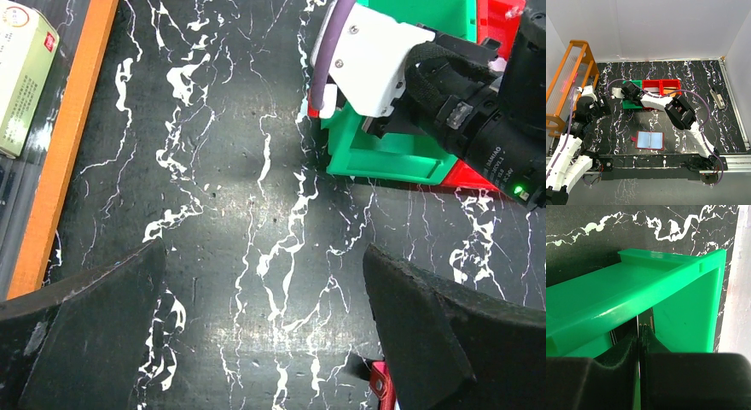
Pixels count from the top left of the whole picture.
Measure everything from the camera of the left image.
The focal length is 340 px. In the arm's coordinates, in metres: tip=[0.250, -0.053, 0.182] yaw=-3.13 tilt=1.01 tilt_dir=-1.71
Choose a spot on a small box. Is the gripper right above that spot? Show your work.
Small box: at (21, 77)
Spot straight below the gripper: (225, 248)
Offset right in the image ≈ -0.164 m
Offset up in the image ≈ 0.132 m
Image right, in the arm's axes = (cos(yaw), sin(yaw)) = (cos(-3.13), sin(-3.13)) = (-1.000, -0.012)
Image up, in the arm's axes = (-sin(yaw), cos(yaw)) = (0.012, -1.000)
Move = offset right × image right + offset up × image up = -0.164 × (-1.000, -0.012) + 0.132 × (0.012, -1.000) = (0.166, -0.130) m
Goal = tip + move = (0.250, -0.053) + (0.166, -0.130) = (0.416, -0.183) m
Length of the move = √(0.166² + (-0.130)²) = 0.211 m
Lined up (within 0.02 m)? 0.211 ≥ 0.02, so no
